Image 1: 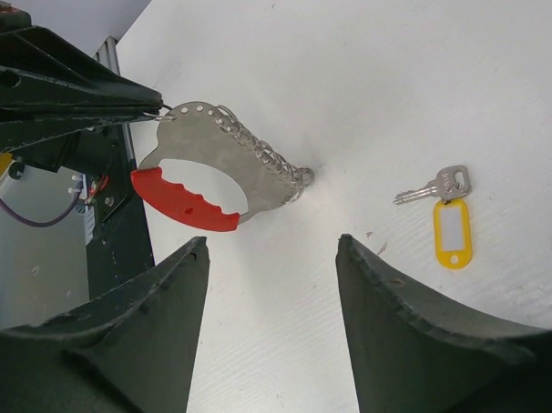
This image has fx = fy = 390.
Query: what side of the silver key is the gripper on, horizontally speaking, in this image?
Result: left
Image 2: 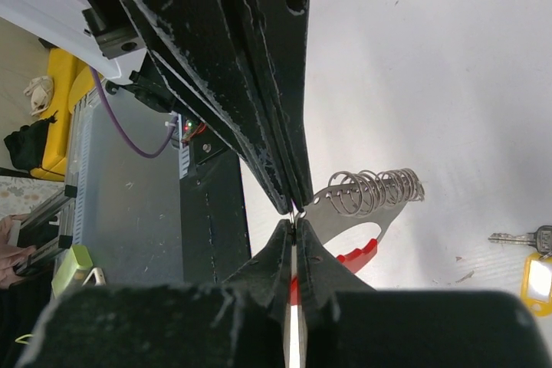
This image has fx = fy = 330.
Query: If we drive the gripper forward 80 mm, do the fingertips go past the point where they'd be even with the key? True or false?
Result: true
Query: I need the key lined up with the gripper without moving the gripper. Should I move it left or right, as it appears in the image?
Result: left
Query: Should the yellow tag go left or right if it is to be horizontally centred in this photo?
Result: left
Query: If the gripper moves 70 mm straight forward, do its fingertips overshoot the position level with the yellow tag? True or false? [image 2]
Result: true
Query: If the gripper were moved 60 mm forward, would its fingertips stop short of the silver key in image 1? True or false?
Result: true
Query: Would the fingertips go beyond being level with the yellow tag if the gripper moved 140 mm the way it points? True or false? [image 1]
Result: true
